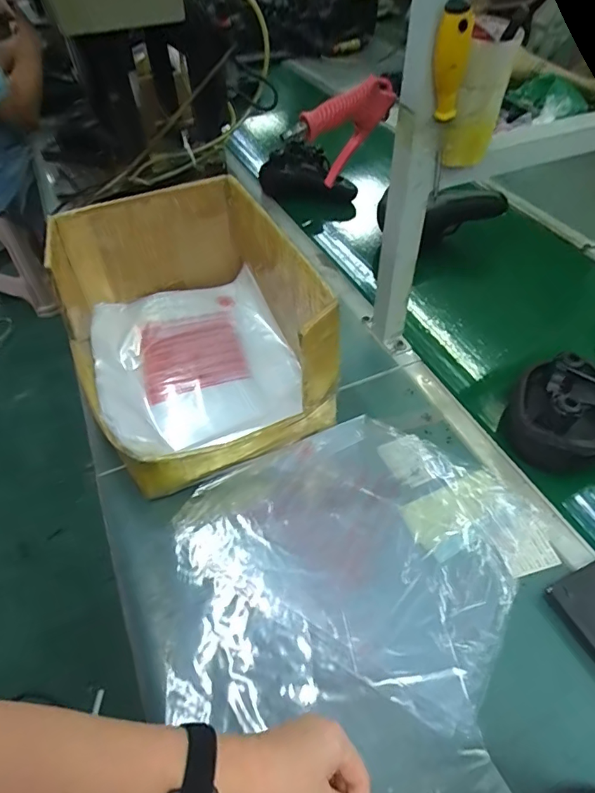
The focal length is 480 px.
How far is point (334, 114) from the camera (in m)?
0.582
